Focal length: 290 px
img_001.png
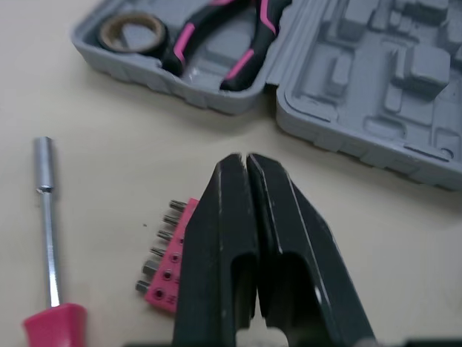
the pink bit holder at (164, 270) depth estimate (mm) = 117
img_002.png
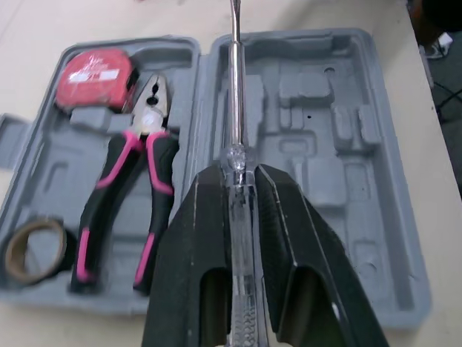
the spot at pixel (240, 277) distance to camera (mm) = 88
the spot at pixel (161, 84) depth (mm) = 218
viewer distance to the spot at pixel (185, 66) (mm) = 234
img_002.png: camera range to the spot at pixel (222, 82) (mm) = 213
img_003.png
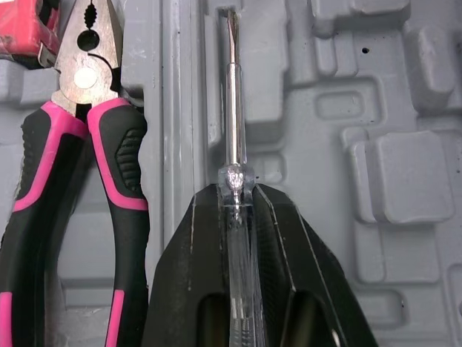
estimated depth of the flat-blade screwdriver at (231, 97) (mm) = 107
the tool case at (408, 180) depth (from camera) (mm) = 94
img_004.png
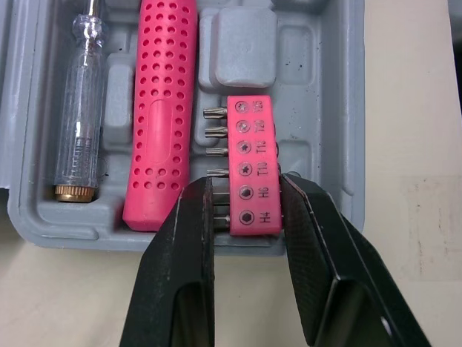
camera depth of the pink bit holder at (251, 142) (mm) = 100
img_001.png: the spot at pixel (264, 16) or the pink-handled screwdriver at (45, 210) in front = pink-handled screwdriver at (45, 210)
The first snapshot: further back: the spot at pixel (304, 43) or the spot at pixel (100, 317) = spot at pixel (304, 43)
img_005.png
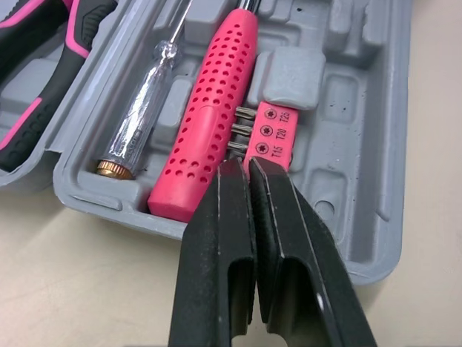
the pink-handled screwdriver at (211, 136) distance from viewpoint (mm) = 107
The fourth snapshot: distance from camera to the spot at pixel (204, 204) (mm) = 80
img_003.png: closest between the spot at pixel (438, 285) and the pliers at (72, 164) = spot at pixel (438, 285)
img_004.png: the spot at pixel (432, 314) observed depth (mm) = 112
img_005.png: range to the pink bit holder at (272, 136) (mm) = 107
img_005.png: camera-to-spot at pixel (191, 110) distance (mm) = 115
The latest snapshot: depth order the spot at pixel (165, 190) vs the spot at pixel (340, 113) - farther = spot at pixel (340, 113)
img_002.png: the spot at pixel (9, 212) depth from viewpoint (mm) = 197
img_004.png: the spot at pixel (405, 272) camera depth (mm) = 114
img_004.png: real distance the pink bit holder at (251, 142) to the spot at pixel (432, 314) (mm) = 98
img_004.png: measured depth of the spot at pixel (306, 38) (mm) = 113
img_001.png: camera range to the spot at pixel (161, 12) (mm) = 194
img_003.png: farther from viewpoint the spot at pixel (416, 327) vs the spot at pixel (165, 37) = spot at pixel (165, 37)
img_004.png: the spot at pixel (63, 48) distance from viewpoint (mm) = 105
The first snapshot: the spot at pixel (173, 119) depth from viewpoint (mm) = 157
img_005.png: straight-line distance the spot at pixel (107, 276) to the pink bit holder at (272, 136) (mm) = 79
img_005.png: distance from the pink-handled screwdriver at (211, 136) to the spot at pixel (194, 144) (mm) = 7
